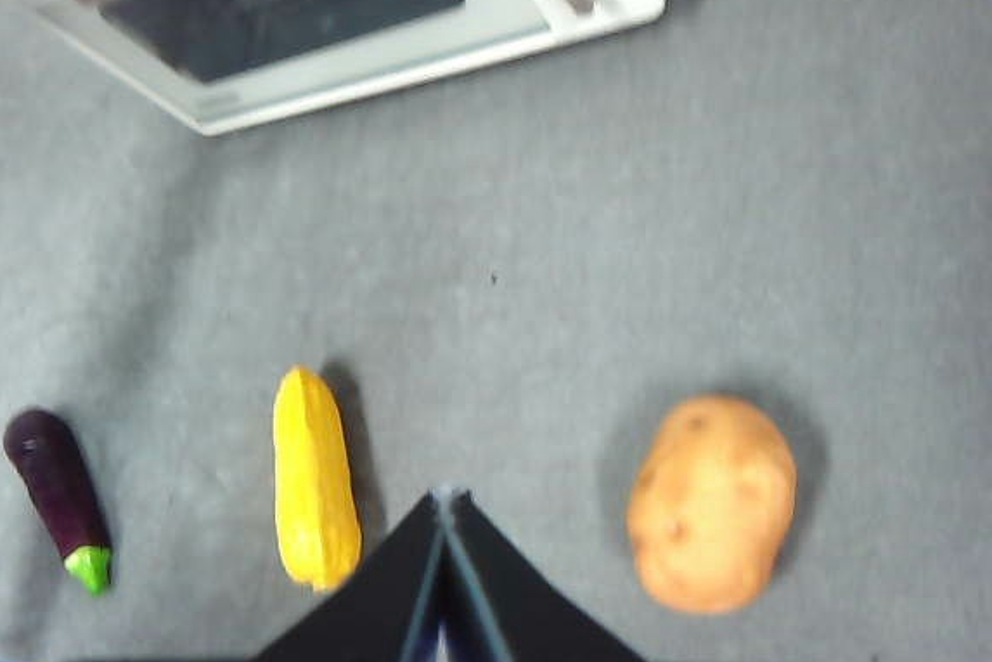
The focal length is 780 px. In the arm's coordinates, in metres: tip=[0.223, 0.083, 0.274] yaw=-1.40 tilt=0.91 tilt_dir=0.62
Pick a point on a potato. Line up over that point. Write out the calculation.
Potato: pixel (712, 496)
Spot straight below the gripper: (735, 638)
Error right in the image: about 0.008 m (measured in the arm's xy plane; from this camera angle, the point appears left of the landing spot)
Error up in the image: about 0.049 m
Image right, in the arm's axes = (cos(yaw), sin(yaw)) = (cos(-1.40), sin(-1.40)) = (0.170, -0.985)
Image up, in the arm's axes = (-sin(yaw), cos(yaw)) = (0.985, 0.170)
Move = error right * image right + error up * image up = 0.008 * (0.170, -0.985) + 0.049 * (0.985, 0.170) = (0.050, 0.000) m
New position = tip + move = (0.223, 0.083) + (0.050, 0.000) = (0.273, 0.083) m
Length of the move = sqrt(0.050^2 + 0.000^2) = 0.050 m
Already lined up (within 0.02 m)? 0.050 >= 0.02, so no
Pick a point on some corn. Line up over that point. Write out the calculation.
Corn: pixel (317, 513)
Spot straight below the gripper: (735, 638)
Error right in the image: about -0.207 m
Error up in the image: about 0.067 m
Image right, in the arm's axes = (cos(yaw), sin(yaw)) = (cos(-1.40), sin(-1.40)) = (0.170, -0.985)
Image up, in the arm's axes = (-sin(yaw), cos(yaw)) = (0.985, 0.170)
Move = error right * image right + error up * image up = -0.207 * (0.170, -0.985) + 0.067 * (0.985, 0.170) = (0.031, 0.215) m
New position = tip + move = (0.223, 0.083) + (0.031, 0.215) = (0.254, 0.298) m
Length of the move = sqrt(0.031^2 + 0.215^2) = 0.217 m
Already lined up (within 0.02 m)? 0.217 >= 0.02, so no
